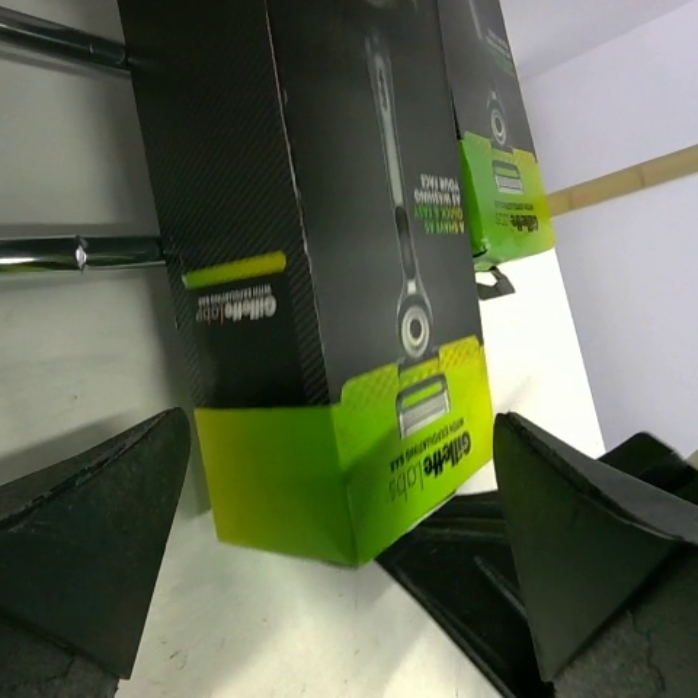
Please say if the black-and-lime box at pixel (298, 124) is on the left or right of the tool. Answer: Left
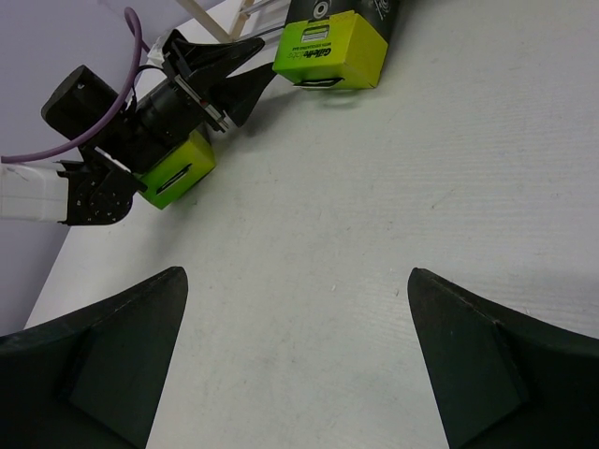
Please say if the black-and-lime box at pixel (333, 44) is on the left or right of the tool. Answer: Right
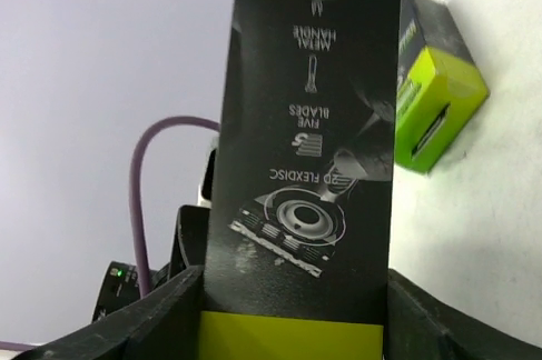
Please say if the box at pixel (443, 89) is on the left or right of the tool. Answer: Right
